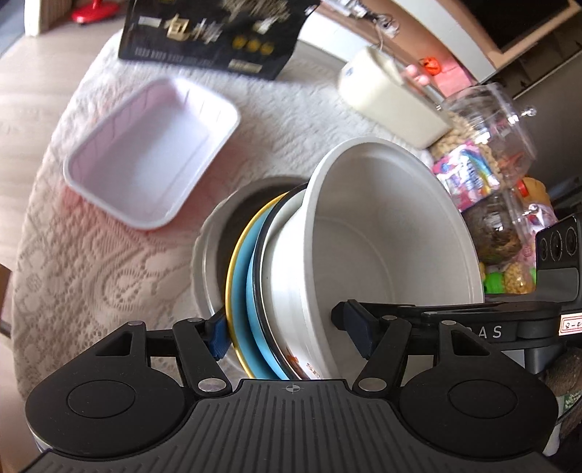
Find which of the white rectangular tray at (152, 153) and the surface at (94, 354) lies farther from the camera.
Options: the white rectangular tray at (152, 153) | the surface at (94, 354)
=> the white rectangular tray at (152, 153)
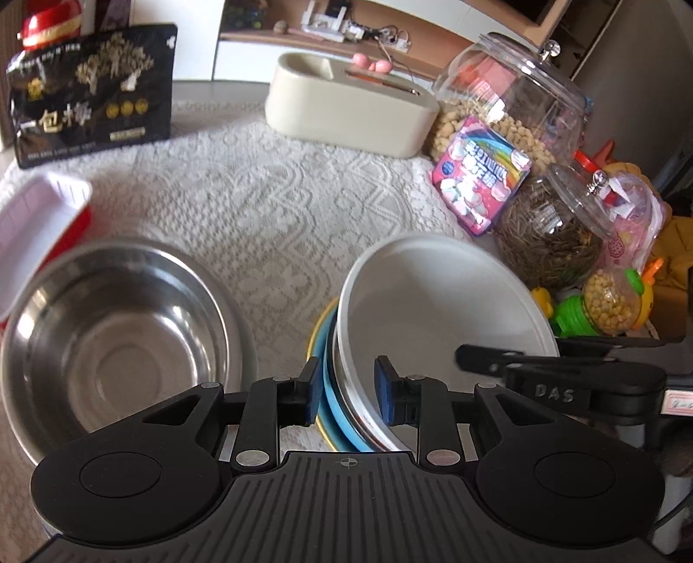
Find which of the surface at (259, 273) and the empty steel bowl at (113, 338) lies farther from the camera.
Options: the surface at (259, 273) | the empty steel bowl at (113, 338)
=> the surface at (259, 273)
